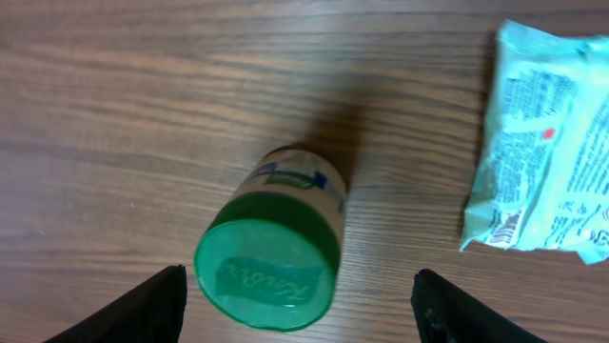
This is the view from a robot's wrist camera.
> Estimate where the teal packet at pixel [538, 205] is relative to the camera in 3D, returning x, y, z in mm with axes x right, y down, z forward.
(124, 18, 160)
